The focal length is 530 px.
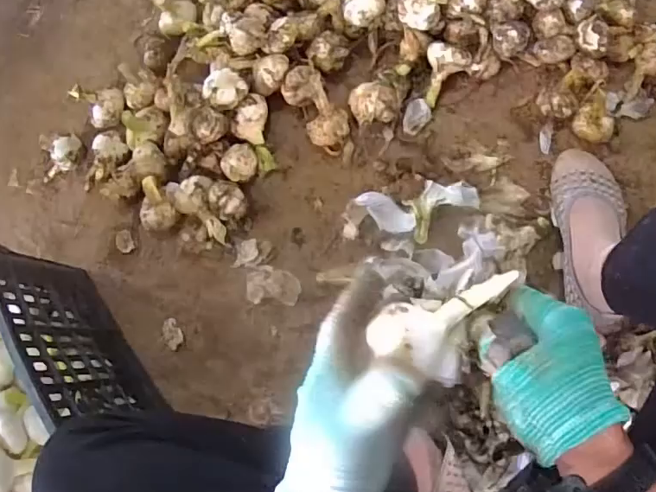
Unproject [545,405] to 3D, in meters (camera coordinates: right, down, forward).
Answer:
(0.102, 0.076, 0.229)

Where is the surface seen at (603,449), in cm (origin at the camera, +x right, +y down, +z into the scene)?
(13.3, 10.0, 22.0)

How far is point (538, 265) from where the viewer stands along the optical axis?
0.594 meters

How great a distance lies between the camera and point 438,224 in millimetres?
626

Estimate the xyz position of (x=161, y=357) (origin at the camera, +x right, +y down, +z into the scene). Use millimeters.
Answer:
(-220, 128, 649)

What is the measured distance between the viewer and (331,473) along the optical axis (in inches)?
10.34

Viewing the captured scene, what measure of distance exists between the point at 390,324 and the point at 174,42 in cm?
64.4

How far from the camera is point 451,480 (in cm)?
47.7

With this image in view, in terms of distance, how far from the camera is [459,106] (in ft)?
2.120

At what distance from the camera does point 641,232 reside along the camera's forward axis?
43.8cm

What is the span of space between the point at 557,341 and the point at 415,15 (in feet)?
1.556

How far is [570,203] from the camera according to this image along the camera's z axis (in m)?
0.549

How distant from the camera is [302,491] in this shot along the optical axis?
0.855 feet

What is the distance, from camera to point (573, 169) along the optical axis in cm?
57.1
